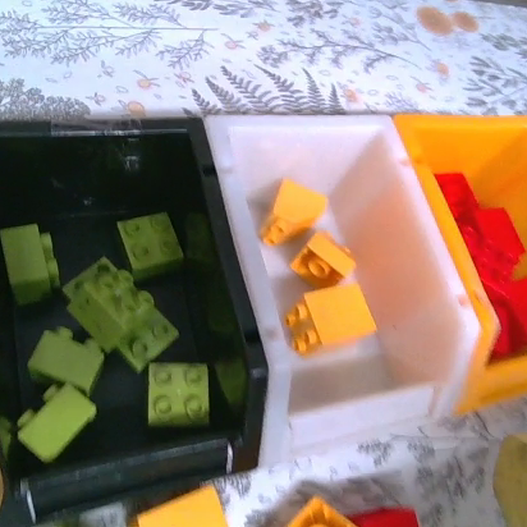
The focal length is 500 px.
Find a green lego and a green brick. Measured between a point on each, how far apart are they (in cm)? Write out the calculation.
Green lego: at (177, 386), depth ~ 26.3 cm
Green brick: at (63, 361), depth ~ 24.1 cm
Gap in the image plane ~ 5.5 cm
Depth gap = 26.3 - 24.1 = 2.2 cm
Distance = sqrt(gap in the image plane**2 + depth gap**2) = sqrt(5.5**2 + 2.2**2) = 5.9 cm
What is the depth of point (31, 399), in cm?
25.8
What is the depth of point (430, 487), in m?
0.30
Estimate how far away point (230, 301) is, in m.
0.23
